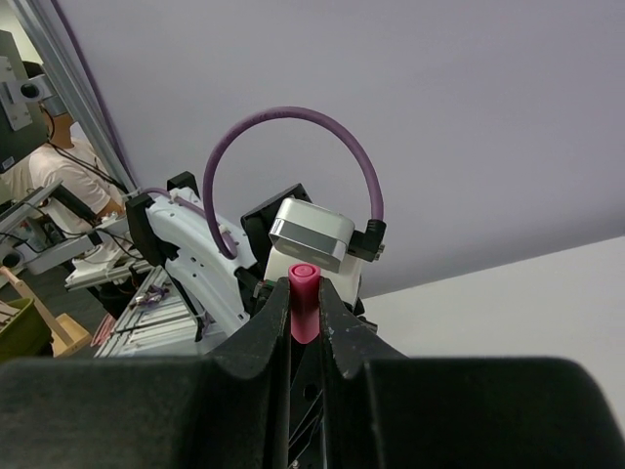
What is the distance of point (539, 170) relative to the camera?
723 millimetres

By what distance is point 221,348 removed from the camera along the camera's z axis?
0.085 metres

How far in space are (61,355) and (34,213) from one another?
6.902 ft

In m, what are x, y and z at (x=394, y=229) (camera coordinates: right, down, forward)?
(0.171, -0.013, 0.788)

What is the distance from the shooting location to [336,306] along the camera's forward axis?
0.372 feet

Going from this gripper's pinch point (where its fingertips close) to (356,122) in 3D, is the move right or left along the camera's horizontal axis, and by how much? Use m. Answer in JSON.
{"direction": "right", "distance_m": 0.085}

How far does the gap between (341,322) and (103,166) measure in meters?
0.757

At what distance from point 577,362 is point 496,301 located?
0.166 m

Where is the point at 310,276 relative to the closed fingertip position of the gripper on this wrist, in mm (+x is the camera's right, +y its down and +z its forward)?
(2, -6, -11)

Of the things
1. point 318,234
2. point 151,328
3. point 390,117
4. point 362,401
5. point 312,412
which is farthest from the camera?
point 151,328

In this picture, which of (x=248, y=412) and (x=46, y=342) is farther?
(x=46, y=342)

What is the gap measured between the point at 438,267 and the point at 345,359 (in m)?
0.802

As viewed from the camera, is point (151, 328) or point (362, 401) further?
point (151, 328)

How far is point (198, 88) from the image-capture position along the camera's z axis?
2.195 ft

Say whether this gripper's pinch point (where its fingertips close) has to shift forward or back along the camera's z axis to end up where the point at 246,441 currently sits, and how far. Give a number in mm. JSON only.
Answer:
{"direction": "back", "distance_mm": 90}

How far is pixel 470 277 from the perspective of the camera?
2.505ft

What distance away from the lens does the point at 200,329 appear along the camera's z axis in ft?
2.876

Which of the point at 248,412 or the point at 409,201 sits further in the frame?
the point at 409,201

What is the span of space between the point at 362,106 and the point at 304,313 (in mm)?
602

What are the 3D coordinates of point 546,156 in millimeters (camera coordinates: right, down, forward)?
(443, -148, 710)

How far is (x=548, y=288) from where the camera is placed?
673 millimetres

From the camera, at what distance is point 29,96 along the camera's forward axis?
2.158 feet

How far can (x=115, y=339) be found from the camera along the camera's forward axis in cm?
97.1

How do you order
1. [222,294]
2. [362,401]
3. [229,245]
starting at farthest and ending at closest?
[222,294] > [229,245] > [362,401]

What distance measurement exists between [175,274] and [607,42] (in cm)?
77.6

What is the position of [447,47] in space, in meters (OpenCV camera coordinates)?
(0.227, -0.312, 0.628)

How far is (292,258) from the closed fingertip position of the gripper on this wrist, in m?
0.080
